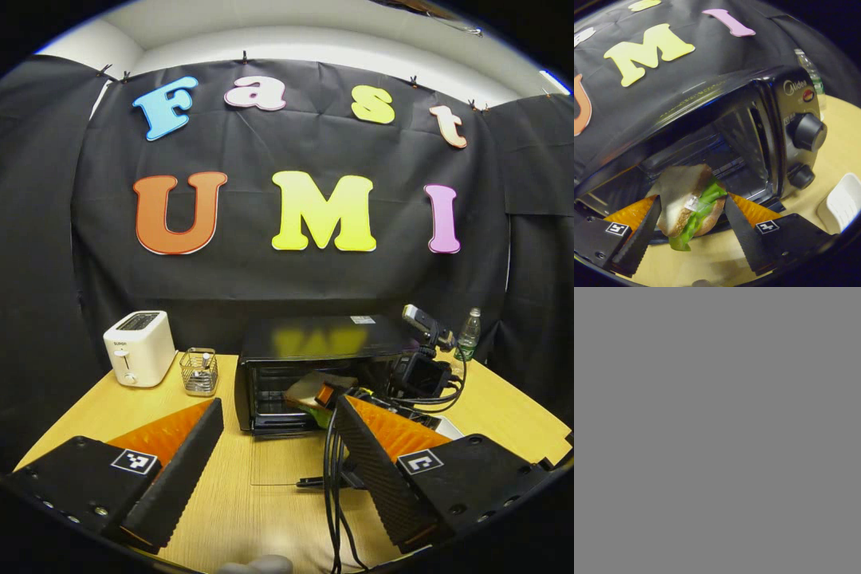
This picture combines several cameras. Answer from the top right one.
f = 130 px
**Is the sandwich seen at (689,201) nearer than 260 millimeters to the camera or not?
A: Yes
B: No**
A: Yes

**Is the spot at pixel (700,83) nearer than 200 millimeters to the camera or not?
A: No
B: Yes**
A: No

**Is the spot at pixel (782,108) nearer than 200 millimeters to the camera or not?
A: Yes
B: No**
A: Yes

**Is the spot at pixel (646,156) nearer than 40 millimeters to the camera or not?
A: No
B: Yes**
A: No

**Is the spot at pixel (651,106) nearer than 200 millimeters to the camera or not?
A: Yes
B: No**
B: No

